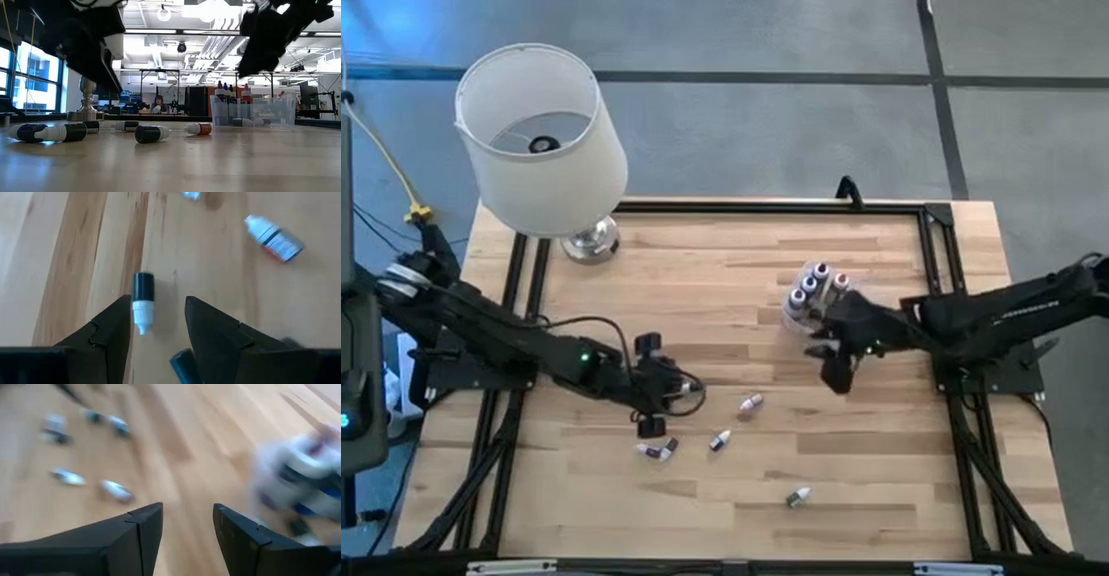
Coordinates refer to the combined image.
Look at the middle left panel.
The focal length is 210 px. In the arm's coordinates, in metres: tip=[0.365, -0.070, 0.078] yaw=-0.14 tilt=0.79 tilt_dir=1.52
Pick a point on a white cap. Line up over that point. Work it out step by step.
White cap: pixel (143, 313)
Going straight down, the gripper lands at: (162, 328)
Offset right in the image ≈ -0.015 m
Offset up in the image ≈ 0.009 m
Image right, in the arm's axes = (cos(yaw), sin(yaw)) = (cos(-0.14), sin(-0.14)) = (0.990, -0.140)
Image up, in the arm's axes = (-sin(yaw), cos(yaw)) = (0.140, 0.990)
Move = offset right * image right + offset up * image up = -0.015 * (0.990, -0.140) + 0.009 * (0.140, 0.990) = (-0.014, 0.011) m
Target = tip + move = (0.365, -0.070) + (-0.014, 0.011) = (0.351, -0.059) m
Distance to move = sqrt((-0.014)^2 + 0.011^2) = 0.018 m
Lined up already (within 0.02 m)? 0.018 < 0.02, so yes
